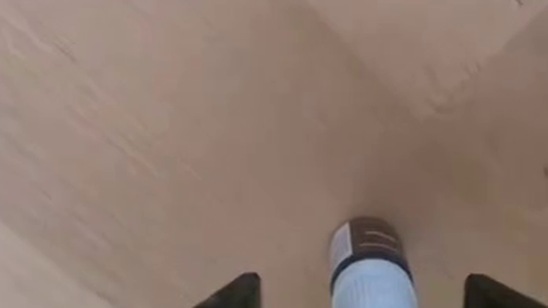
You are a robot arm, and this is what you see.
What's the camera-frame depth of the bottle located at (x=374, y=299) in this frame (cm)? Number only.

9.9

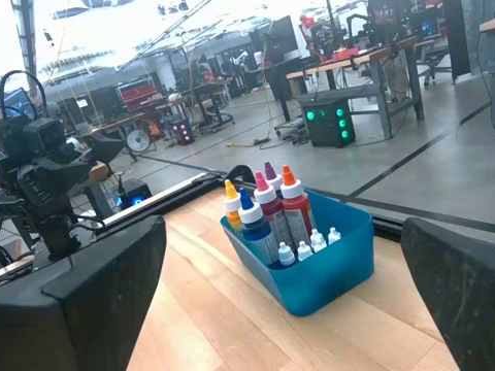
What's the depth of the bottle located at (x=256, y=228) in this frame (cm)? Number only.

37.6

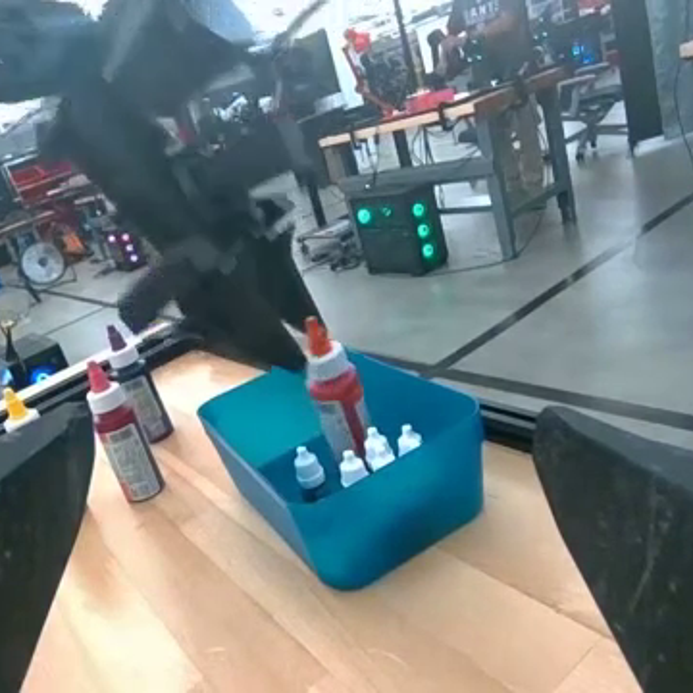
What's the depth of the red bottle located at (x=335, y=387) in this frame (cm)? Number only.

37.9

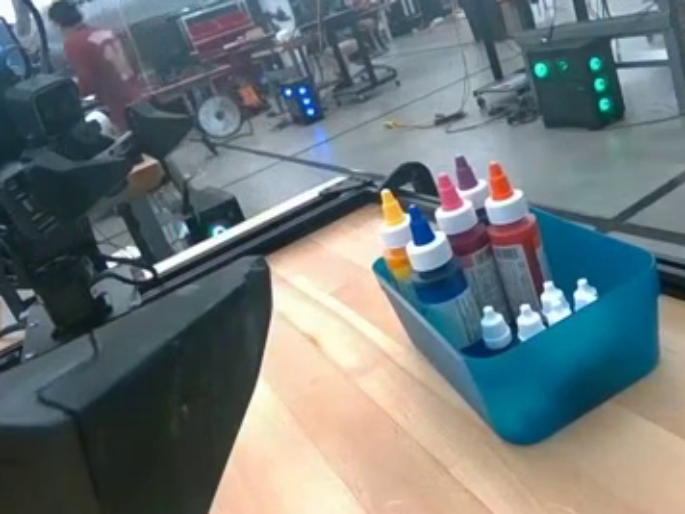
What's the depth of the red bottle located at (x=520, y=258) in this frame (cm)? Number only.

38.8

